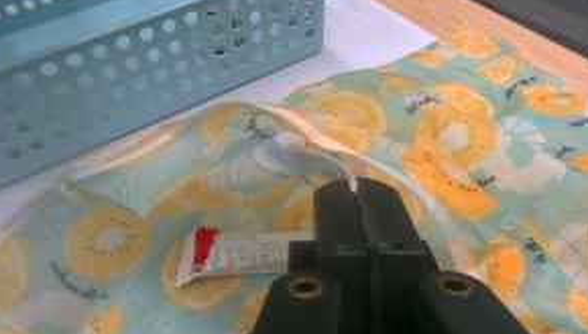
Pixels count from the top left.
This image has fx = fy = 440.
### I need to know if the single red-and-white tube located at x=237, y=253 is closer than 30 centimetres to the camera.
Yes

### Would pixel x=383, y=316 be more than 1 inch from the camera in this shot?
Yes

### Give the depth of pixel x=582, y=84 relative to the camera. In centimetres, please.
35.1 centimetres

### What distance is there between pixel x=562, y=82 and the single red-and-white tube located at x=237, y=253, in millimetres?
268 millimetres

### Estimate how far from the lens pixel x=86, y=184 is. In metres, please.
0.237 metres

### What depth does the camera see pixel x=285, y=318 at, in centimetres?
6.3 centimetres

